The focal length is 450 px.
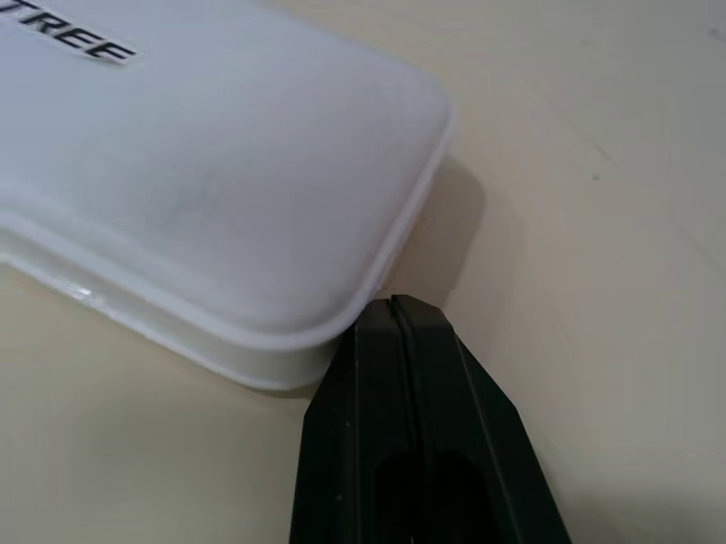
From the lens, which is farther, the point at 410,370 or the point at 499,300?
the point at 499,300

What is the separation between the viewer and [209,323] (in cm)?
7.2

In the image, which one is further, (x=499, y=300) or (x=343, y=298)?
(x=499, y=300)

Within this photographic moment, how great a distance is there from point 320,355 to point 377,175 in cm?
4.1

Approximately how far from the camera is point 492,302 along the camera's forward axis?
0.374 feet

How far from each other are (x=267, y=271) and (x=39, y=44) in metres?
0.08

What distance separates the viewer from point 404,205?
0.09 m

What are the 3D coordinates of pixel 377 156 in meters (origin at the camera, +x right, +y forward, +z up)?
(0.004, 0.098, 0.025)

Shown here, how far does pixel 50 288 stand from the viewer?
0.309ft

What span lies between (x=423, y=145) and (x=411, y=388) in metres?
0.06

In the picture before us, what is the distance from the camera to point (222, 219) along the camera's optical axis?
3.17 inches

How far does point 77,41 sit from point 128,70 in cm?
1.5

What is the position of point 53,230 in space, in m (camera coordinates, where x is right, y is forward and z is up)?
(-0.052, 0.076, 0.007)

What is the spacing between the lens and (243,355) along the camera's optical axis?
75 mm

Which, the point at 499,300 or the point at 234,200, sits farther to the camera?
the point at 499,300

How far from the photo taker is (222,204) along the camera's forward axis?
0.08 m

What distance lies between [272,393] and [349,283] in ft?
0.10

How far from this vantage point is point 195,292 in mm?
73

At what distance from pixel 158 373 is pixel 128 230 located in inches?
1.21

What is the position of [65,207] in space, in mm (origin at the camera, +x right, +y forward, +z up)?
(-52, 78, 11)

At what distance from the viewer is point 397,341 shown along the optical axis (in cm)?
7.0
